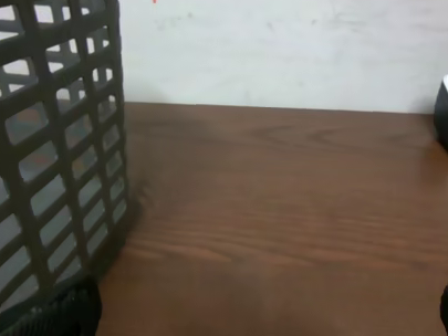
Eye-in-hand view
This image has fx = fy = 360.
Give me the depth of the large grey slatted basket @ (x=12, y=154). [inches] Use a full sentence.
The large grey slatted basket @ (x=12, y=154) appears at a camera distance of 7.5in.
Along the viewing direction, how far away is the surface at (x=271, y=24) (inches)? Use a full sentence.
In this image, the depth of the surface at (x=271, y=24) is roughly 21.0in.
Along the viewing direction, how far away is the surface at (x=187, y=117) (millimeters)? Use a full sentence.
The distance from the camera to the surface at (x=187, y=117) is 580mm.
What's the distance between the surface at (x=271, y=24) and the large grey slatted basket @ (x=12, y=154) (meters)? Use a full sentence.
The direct distance between the surface at (x=271, y=24) and the large grey slatted basket @ (x=12, y=154) works out to 0.438m.
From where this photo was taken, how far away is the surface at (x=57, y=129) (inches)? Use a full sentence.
The surface at (x=57, y=129) has a depth from the camera of 8.6in.
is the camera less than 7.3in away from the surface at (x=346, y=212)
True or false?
False.
